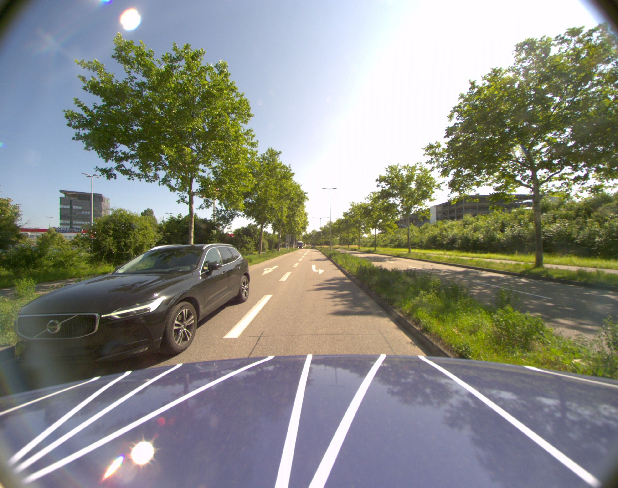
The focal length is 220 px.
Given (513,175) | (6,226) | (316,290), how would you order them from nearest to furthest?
(316,290)
(6,226)
(513,175)

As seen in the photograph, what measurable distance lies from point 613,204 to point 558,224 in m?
4.41

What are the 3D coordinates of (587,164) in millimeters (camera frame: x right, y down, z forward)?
(10922, -3235, 8544)

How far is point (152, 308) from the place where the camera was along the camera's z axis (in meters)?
2.80

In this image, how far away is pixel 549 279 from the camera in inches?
356

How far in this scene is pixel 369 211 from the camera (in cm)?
3979

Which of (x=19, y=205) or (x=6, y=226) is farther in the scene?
(x=19, y=205)

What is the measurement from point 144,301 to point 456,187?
1780 cm

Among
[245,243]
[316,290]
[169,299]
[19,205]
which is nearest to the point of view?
[169,299]

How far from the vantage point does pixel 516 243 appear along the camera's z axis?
76.6 ft

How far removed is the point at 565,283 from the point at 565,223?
58.4 feet

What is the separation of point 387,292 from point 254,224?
45956mm

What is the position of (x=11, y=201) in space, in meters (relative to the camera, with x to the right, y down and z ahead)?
(-20.50, -3.07, 14.87)

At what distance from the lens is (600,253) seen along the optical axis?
16.9m

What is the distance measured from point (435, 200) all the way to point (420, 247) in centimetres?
2304

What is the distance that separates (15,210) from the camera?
15.3m

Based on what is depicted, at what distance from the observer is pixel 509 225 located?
92.6 feet

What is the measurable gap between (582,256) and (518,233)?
18.8ft

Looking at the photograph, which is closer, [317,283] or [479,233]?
[317,283]

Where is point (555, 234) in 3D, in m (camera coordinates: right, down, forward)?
(22.48, -1.11, 19.88)

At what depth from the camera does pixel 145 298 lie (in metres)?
2.93

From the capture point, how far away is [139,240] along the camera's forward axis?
14.6 meters

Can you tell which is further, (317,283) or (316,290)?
(317,283)
